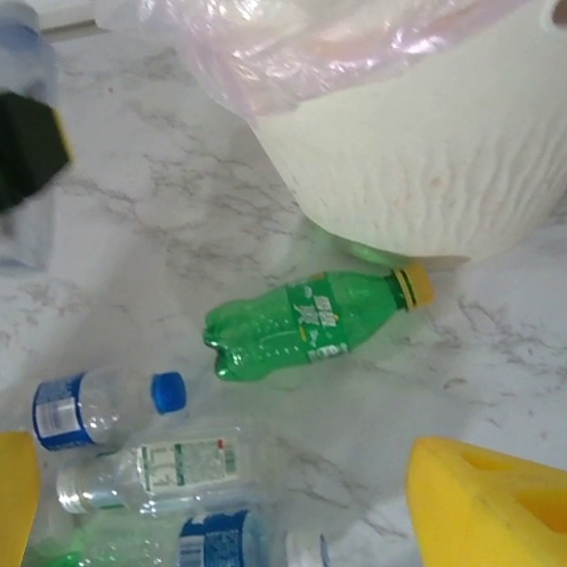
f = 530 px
After img = np.flipud(img), which side of the blue-capped bottle near (97, 403) is the yellow cap near (418, 286) on, right or left? right
In a 180-degree rotated copy of this photo, is the gripper to the left of the yellow cap near (418, 286)? no
Using top-left origin pixel coordinates, which of the yellow cap near (418, 286) or the blue-capped bottle near (97, 403) has the minimum vertical coordinate? the yellow cap
